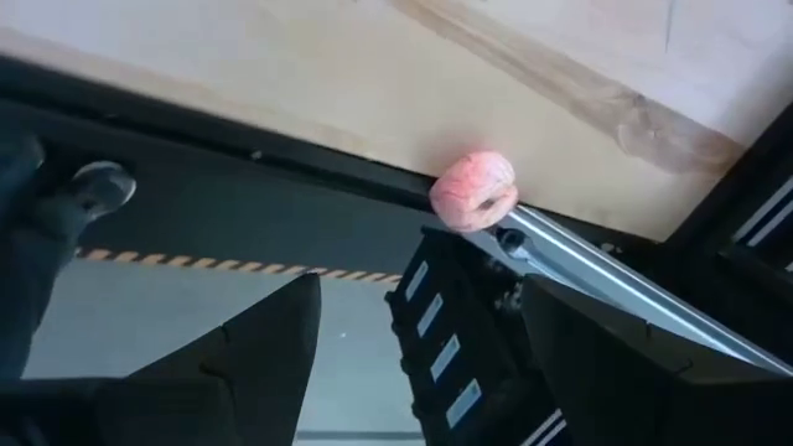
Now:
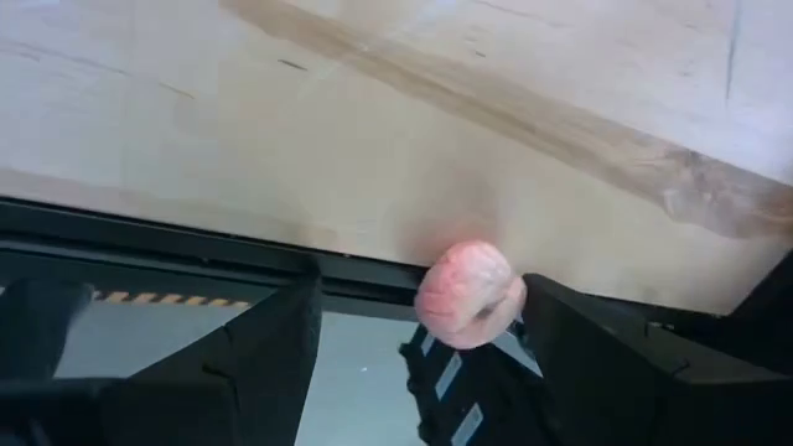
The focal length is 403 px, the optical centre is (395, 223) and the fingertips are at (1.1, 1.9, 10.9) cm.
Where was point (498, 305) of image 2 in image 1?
[499, 200]
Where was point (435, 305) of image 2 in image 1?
[454, 189]
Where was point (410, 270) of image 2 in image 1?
[421, 179]
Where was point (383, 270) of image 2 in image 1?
[399, 176]
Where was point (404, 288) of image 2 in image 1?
[415, 193]
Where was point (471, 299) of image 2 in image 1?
[482, 189]
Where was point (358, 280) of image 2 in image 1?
[378, 182]
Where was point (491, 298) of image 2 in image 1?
[496, 193]
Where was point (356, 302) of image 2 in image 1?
[373, 203]
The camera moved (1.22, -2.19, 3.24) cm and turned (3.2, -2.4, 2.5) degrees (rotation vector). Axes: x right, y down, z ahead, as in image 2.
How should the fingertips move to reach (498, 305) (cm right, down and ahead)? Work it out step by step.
Same point in image 1: (499, 200)
Lens distortion: small
Corrected for the turn = (499, 200) rotated by (-3.2, 2.4, -2.5) degrees = (516, 217)
Shift in y = 217 - 305 = -88 px
Pixels from centre = 217 - 223 = -6 px
Depth = (focal length * move down - pixels from centre * move ahead) / shift = (403 * (-2.19) - (-6) * 3.24) / (-88) = (-882.57 - (-19.44)) / (-88) = -863.13 / (-88) = 9.8 cm
Right of the camera = (x - centre x) * depth / focal length = (498 - 395) * 9.8 / 403 = 2.5 cm
Down from the camera = (y - centre y) * depth / focal length = (305 - 223) * 9.8 / 403 = 2.0 cm
Offset = (right, down, depth) - fingertips = (2.5, 2.0, 9.8) - (1.1, 1.9, 10.9) = (1.4, 0.1, -1.1) cm
Between the fingers? yes
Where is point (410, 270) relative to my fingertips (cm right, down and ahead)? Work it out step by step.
Same point in image 1: (421, 179)
Lens distortion: small
Corrected for the turn = (421, 179) rotated by (-3.2, 2.4, -2.5) degrees = (436, 200)
Shift in y = 200 - 270 = -70 px
Pixels from centre = 200 - 223 = -23 px
Depth = (focal length * move down - pixels from centre * move ahead) / shift = (403 * (-2.19) - (-23) * 3.24) / (-70) = (-882.57 - (-74.52)) / (-70) = -808.05 / (-70) = 11.5 cm
Right of the camera = (x - centre x) * depth / focal length = (410 - 395) * 11.5 / 403 = 0.4 cm
Down from the camera = (y - centre y) * depth / focal length = (270 - 223) * 11.5 / 403 = 1.3 cm
Offset = (right, down, depth) - fingertips = (0.4, 1.3, 11.5) - (1.1, 1.9, 10.9) = (-0.7, -0.6, 0.6) cm
Between the fingers? maybe
